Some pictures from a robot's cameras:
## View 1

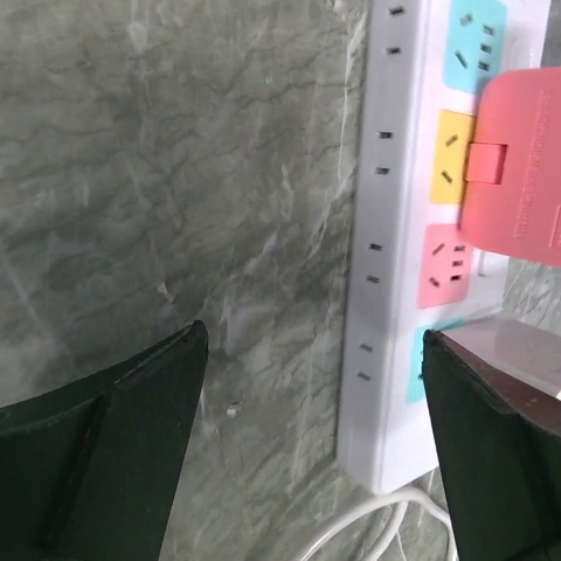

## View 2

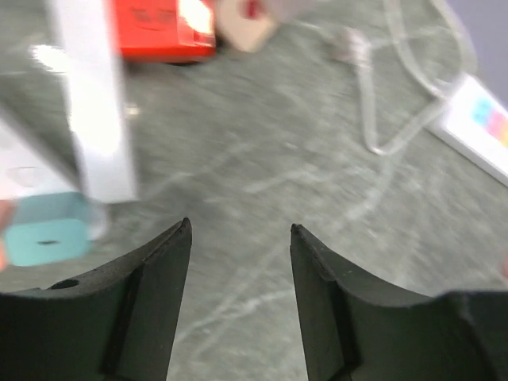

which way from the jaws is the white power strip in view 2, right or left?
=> Right
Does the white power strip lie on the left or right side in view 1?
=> Right
